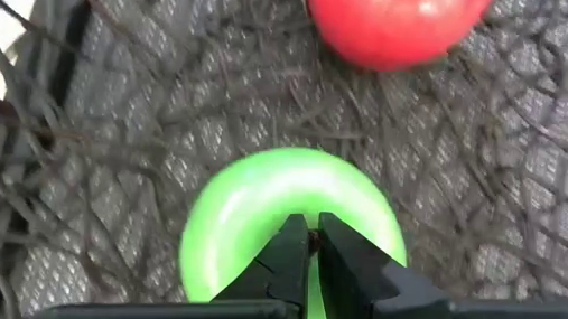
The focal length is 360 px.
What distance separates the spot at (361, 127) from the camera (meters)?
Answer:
~0.208 meters
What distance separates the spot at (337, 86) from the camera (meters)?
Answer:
~0.209 meters
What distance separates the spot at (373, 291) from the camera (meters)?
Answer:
~0.062 meters
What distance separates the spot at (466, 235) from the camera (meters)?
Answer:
~0.208 meters
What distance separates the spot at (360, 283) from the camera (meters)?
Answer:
~0.065 meters
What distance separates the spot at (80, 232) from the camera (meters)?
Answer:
~0.186 meters
